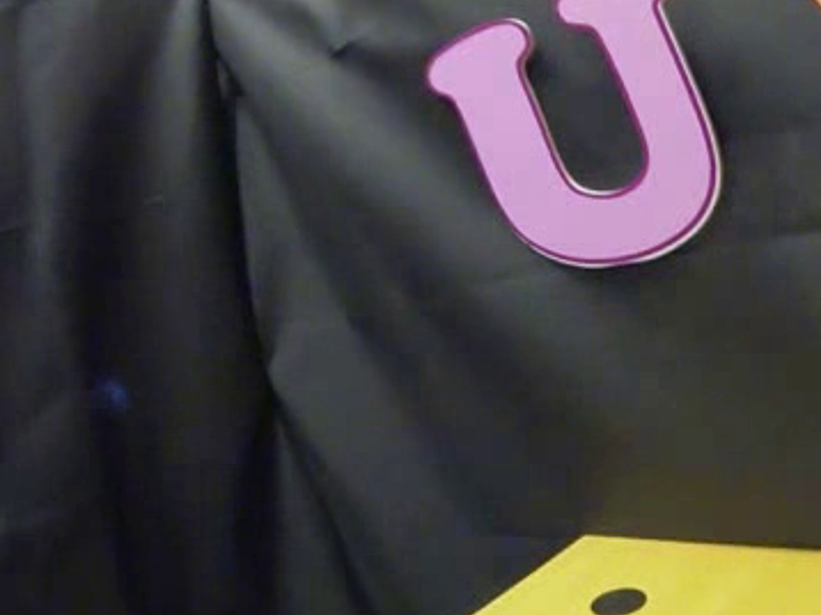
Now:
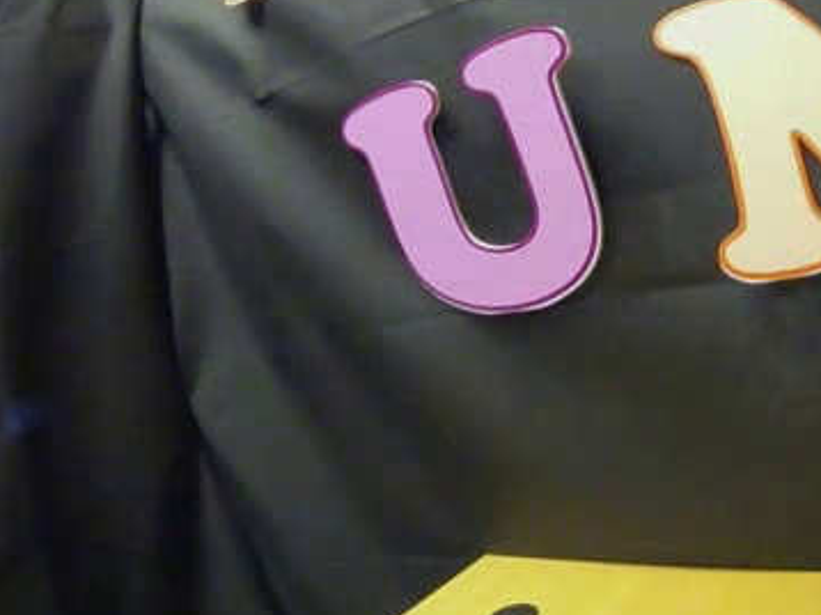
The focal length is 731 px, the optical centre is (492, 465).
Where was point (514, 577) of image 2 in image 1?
[619, 559]
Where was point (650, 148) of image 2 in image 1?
[766, 84]
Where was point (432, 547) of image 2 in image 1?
[528, 526]
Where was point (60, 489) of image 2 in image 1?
[127, 462]
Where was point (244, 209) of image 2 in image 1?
[323, 165]
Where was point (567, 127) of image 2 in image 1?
[678, 59]
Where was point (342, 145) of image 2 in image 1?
[428, 92]
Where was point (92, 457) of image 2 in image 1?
[162, 428]
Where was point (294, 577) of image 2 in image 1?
[378, 560]
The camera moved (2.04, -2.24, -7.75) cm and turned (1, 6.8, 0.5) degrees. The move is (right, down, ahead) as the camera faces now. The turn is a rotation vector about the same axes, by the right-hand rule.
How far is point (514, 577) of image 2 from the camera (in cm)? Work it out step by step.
In image 1: (619, 559)
Lens distortion: too large to triangulate
Depth: about 87.9 cm
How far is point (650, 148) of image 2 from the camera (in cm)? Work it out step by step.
In image 1: (766, 84)
Lens distortion: too large to triangulate
Depth: about 62.7 cm
